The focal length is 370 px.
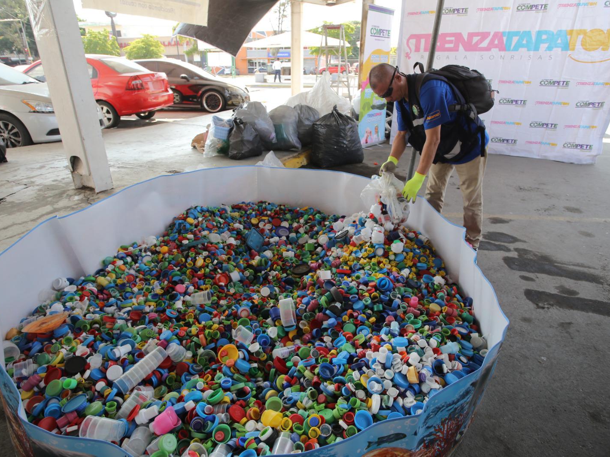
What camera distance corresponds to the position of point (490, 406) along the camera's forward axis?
1.86 metres

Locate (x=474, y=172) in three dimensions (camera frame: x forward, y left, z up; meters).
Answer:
(2.89, -1.32, 0.43)

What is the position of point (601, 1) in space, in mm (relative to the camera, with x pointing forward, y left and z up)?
(5418, -4311, 3302)

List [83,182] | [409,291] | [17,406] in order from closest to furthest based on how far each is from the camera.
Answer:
[17,406] → [409,291] → [83,182]

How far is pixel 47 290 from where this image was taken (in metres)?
2.23

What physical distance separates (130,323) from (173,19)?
3.20 metres

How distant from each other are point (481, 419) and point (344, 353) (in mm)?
730

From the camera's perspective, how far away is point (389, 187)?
8.98ft

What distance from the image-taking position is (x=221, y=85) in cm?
981

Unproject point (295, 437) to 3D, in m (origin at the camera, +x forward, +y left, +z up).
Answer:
(1.42, 0.03, -0.80)

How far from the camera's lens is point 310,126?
5527 mm

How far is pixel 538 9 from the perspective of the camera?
5.76 m

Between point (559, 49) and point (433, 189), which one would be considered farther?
point (559, 49)

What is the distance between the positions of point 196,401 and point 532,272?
2.74m

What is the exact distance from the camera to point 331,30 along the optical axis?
11577 millimetres

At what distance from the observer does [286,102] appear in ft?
20.4

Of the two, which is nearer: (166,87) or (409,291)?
(409,291)

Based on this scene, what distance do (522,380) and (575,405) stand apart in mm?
238

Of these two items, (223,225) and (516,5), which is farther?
(516,5)

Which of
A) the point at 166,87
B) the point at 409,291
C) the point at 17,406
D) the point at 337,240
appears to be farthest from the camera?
the point at 166,87

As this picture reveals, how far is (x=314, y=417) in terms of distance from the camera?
1482 mm

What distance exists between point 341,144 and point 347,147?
0.10m

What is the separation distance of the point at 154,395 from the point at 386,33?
682 centimetres
